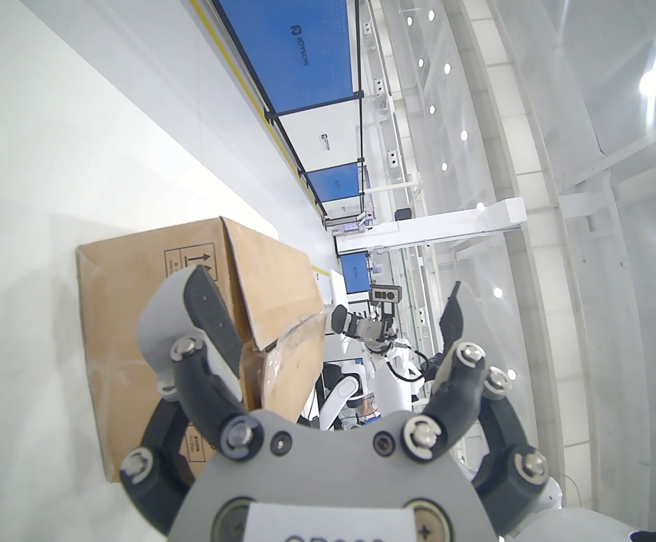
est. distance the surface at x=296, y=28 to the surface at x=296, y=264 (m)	2.57
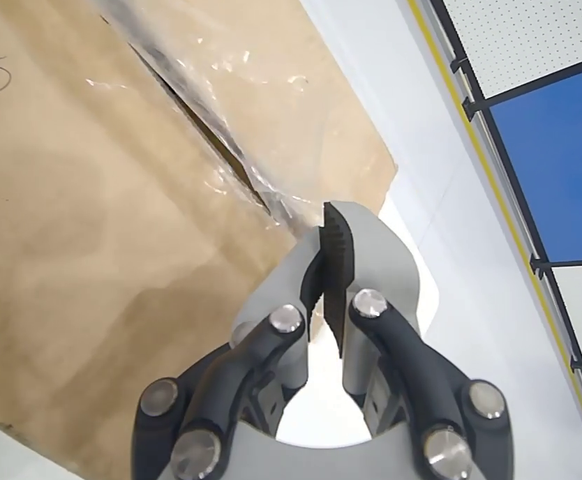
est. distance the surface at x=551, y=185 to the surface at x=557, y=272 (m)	0.89
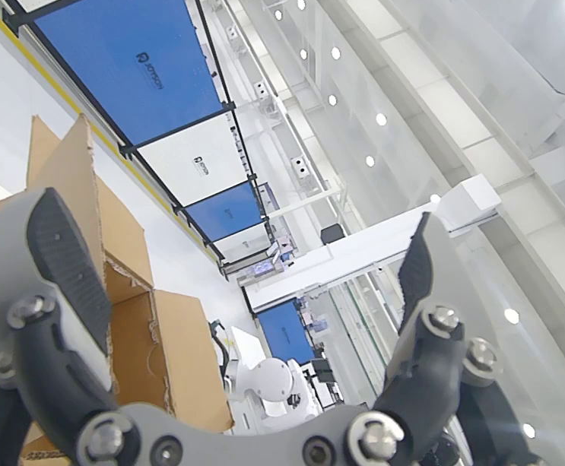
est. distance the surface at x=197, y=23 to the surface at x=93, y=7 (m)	0.72
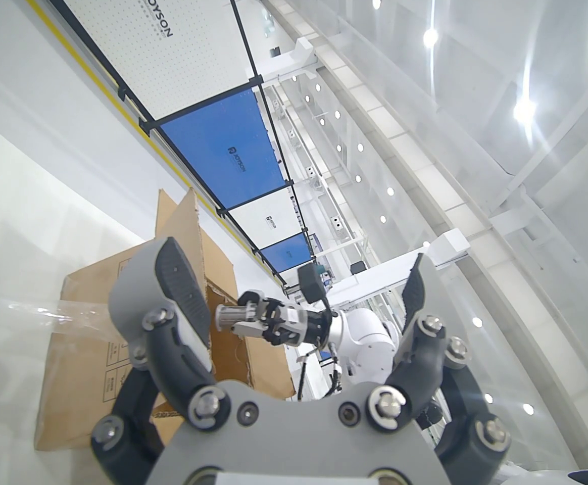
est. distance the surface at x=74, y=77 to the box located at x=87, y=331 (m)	2.02
